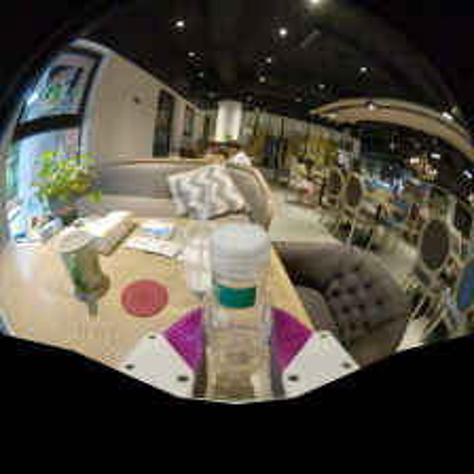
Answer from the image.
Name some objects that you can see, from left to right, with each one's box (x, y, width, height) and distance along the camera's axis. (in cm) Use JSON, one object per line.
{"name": "gray sofa", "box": [76, 159, 197, 70], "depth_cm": 136.7}
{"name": "white tissue box", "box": [87, 212, 46, 42], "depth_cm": 36.2}
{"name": "red round coaster", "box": [121, 279, 46, 38], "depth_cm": 27.7}
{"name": "white tissue box", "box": [140, 220, 36, 21], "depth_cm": 46.2}
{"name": "gray zigzag pillow", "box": [176, 165, 74, 53], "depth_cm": 120.7}
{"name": "dark tufted armchair", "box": [273, 243, 138, 123], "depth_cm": 62.2}
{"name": "round back chair", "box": [284, 157, 16, 42], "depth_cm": 365.6}
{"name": "round back chair", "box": [328, 167, 17, 32], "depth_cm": 246.7}
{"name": "round back chair", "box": [343, 171, 23, 45], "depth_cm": 199.7}
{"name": "round back chair", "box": [372, 186, 19, 17], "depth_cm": 242.9}

